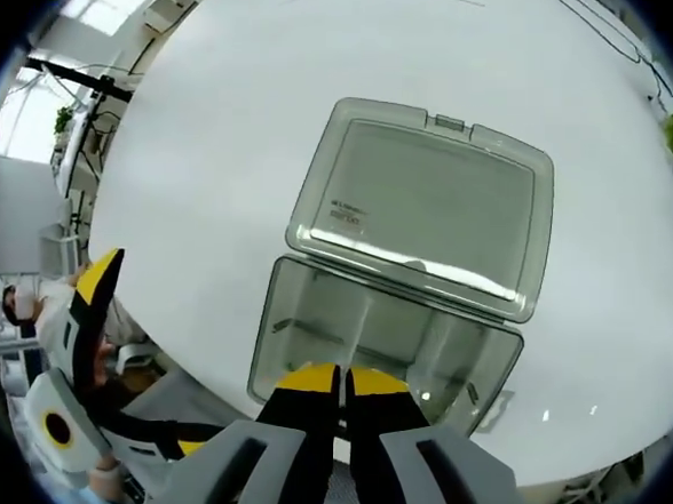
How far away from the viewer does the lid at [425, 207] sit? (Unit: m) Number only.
0.140
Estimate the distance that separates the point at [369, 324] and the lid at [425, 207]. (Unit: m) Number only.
0.093
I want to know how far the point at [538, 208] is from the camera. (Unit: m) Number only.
0.115
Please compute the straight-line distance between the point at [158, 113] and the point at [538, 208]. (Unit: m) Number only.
0.517
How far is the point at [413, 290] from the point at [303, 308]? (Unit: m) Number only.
0.094
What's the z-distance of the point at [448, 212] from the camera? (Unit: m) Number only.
0.136
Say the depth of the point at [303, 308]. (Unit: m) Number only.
0.188
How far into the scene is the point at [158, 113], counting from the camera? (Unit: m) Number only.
0.282
